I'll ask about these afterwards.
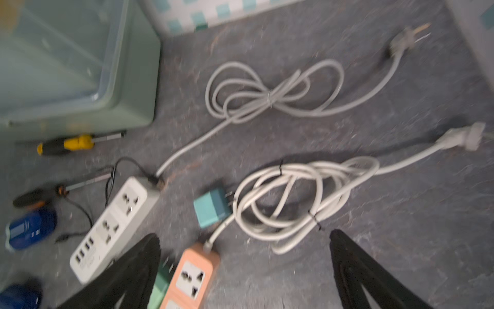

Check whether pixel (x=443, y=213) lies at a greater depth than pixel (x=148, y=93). nope
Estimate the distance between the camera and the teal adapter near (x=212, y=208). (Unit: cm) The depth is 25.6 cm.
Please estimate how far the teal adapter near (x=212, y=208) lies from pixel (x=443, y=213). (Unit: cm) Roughly 30.9 cm in a straight line.
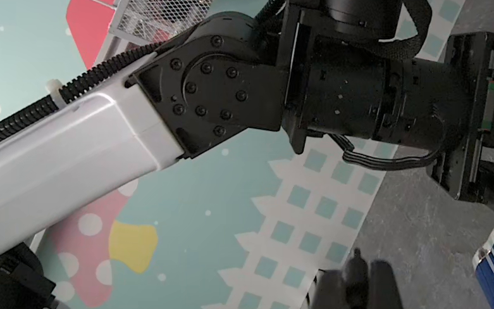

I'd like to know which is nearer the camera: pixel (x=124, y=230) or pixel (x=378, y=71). Pixel (x=378, y=71) is the nearer one.
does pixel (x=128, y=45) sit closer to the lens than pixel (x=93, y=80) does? nope
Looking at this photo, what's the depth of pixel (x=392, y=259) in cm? Somewhere near 53.1 cm.
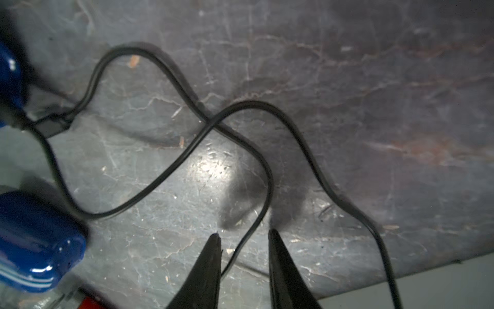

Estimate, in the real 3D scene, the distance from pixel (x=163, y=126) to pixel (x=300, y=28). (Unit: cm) About 7.1 cm apart.
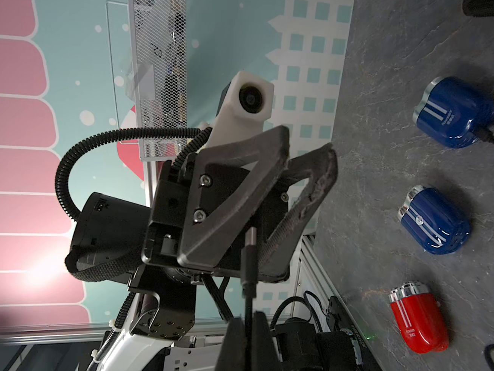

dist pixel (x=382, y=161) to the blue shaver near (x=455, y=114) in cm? I get 15.6 cm.
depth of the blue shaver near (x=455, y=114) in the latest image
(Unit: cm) The blue shaver near (x=455, y=114) in the latest image sits about 25.5 cm away.
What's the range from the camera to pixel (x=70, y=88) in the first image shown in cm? Looks like 22.2 cm.
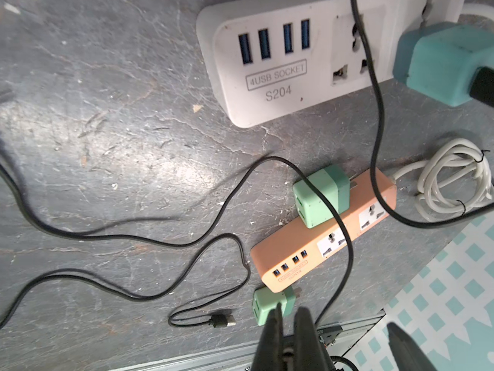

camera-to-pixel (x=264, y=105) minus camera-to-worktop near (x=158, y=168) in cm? I'd say -3.8 cm.
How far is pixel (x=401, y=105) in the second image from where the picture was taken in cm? Estimated at 24.5 cm.
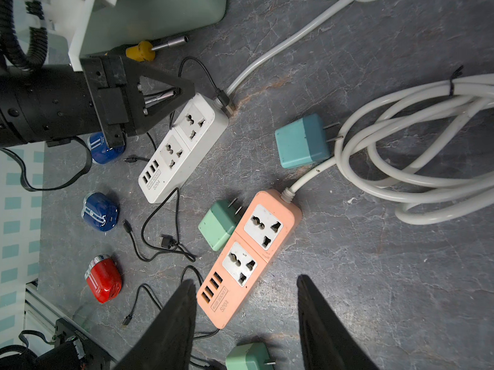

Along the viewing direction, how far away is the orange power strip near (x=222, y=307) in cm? Roughly 24.1 cm from the viewpoint.
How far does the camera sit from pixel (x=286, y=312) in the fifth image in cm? Pixel (x=286, y=312) in the fifth image sits about 30.9 cm away.
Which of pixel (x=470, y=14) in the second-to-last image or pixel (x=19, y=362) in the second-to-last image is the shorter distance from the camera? That's pixel (x=470, y=14) in the second-to-last image.
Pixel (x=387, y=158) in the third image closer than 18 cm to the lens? yep
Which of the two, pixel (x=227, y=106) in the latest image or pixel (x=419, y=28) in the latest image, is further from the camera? I think pixel (x=227, y=106) in the latest image.
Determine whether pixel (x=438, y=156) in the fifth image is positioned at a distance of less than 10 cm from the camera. nope
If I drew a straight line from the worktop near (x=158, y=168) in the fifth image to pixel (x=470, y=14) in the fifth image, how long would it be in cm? That's roughly 26.1 cm.
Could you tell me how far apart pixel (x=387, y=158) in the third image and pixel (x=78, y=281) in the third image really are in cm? Around 26.3 cm.
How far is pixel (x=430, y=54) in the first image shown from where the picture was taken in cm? 27.3 cm or so.
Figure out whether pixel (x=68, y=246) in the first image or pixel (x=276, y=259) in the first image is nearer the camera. Pixel (x=276, y=259) in the first image is closer.
